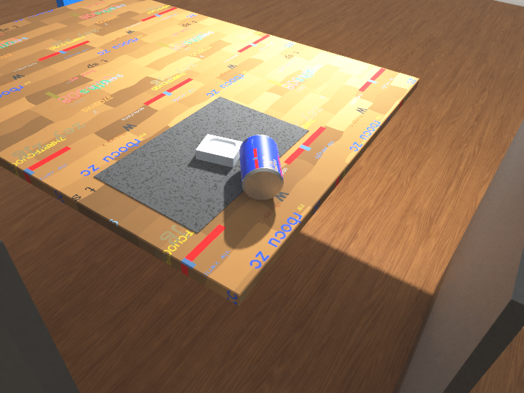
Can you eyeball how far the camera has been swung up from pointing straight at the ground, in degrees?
49
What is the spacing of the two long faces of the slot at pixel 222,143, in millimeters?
25
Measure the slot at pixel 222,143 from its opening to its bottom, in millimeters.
4
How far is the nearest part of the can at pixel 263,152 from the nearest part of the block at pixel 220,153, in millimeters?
12
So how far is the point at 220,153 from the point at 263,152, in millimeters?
117
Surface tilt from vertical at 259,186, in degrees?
0
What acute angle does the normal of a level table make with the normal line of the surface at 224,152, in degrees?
0
